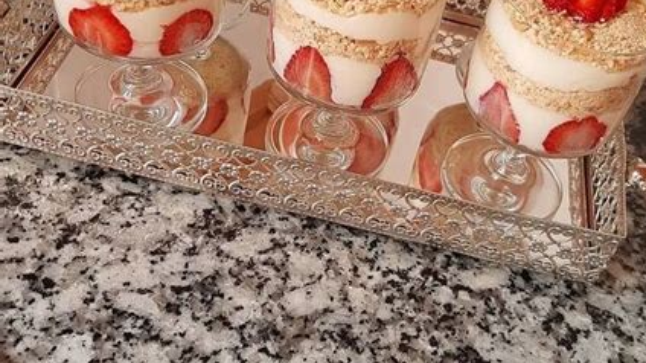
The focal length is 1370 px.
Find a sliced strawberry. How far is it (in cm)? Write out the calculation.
Location: (101, 29)
Edge pixels: (70, 11), (131, 49)
Size in the image = √((131 - 70)² + (49 - 11)²) = 72 px
Actual size ≈ 3.4 cm
Depth = focal length × actual size / size in the image = 1370 × 3.4 / 72 = 64.7 cm
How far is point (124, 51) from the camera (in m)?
0.65
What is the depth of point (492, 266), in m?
0.66
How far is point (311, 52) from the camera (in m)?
0.65
